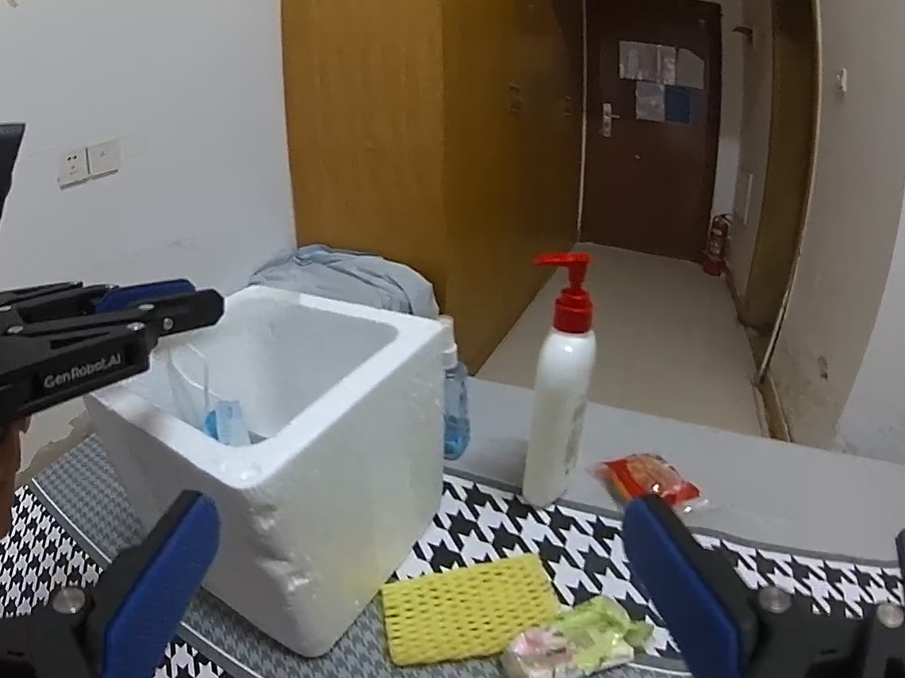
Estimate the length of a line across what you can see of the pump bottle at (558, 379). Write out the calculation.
True size ~ 4.0 cm
Edges: (534, 378), (590, 381)
Size in pixels = sqrt((590 - 534)**2 + (381 - 378)**2) = 56 px
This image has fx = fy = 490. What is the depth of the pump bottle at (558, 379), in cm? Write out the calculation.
Distance from the camera = focal length * true size / size in pixels = 490 * 4.0 / 56 = 35.0 cm
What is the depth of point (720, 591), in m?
0.067
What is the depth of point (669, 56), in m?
2.688
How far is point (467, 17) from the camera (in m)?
1.249
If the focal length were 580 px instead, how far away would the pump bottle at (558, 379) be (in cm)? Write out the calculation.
Distance from the camera = focal length * true size / size in pixels = 580 * 4.0 / 56 = 41.4 cm
